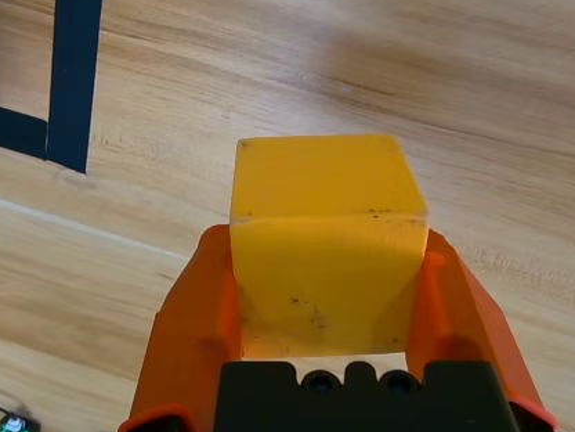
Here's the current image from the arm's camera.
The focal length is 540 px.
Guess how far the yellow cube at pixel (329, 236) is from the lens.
approx. 0.116 m
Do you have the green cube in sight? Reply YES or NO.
NO
